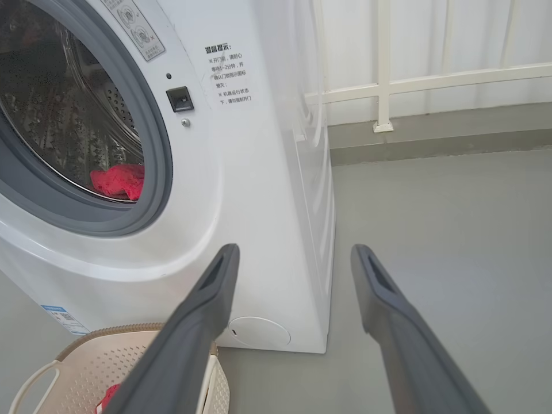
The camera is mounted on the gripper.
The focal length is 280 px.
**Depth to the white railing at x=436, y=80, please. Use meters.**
About 0.850 meters.

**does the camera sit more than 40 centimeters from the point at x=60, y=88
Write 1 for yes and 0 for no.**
1

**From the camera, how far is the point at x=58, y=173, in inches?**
About 17.9 inches.

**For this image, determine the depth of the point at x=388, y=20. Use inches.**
About 30.4 inches.

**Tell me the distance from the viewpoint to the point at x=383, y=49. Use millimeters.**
About 818 millimeters.

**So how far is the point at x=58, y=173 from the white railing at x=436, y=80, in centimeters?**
About 99.3 centimeters.

